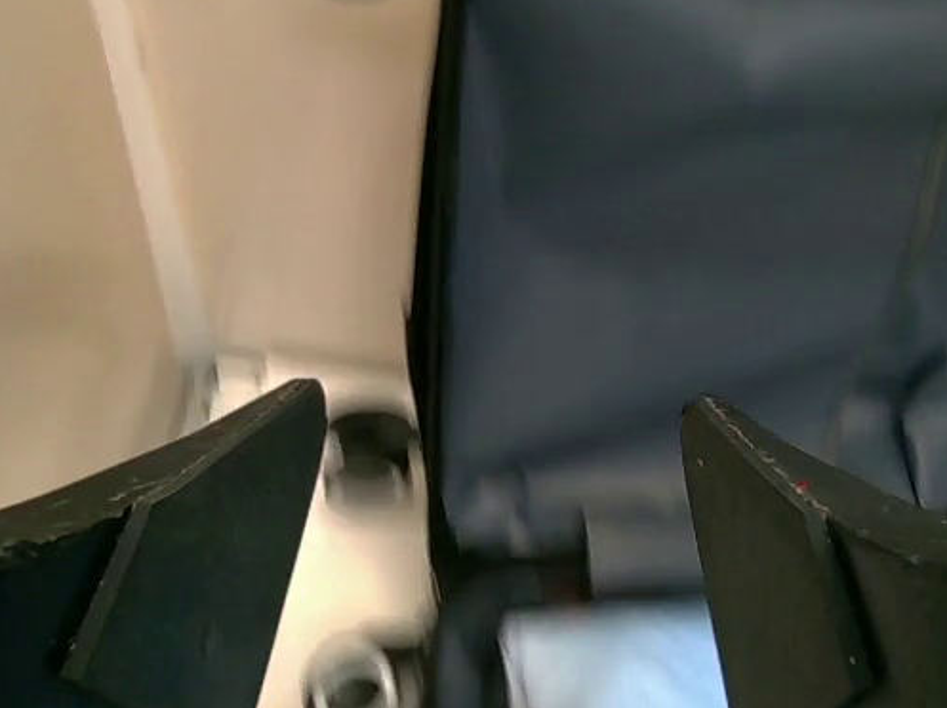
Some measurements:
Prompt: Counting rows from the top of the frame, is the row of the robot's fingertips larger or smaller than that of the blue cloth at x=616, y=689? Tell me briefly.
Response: The row number is smaller for the robot's fingertips.

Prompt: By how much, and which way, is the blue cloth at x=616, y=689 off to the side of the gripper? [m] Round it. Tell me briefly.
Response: 0.05 m to the right.

